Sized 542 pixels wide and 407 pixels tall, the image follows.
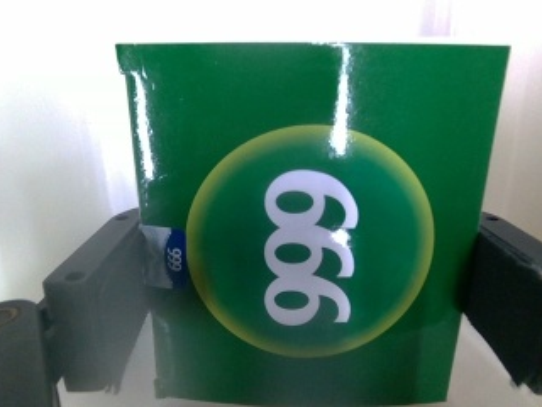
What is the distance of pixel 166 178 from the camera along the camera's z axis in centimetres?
7.7

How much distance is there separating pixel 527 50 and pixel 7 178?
9.77 inches

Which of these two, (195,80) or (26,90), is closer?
(195,80)

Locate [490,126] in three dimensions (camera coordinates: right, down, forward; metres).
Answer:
(0.043, -0.015, 0.073)

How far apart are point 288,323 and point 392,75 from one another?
56 mm

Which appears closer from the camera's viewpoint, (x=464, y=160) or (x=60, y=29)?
(x=464, y=160)

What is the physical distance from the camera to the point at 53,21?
0.160 meters

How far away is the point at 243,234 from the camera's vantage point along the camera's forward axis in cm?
7.8

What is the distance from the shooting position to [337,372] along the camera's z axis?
8.6cm

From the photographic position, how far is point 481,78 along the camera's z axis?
0.070 m

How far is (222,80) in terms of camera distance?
7.0 centimetres

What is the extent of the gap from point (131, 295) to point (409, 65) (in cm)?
7.3

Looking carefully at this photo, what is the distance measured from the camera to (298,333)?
0.274 feet

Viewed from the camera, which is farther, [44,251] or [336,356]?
[44,251]

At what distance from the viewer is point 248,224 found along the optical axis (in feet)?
0.254

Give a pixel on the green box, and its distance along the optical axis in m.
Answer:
(307,229), 0.077 m

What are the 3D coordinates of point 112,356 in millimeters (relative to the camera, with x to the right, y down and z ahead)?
(-31, 30, 71)
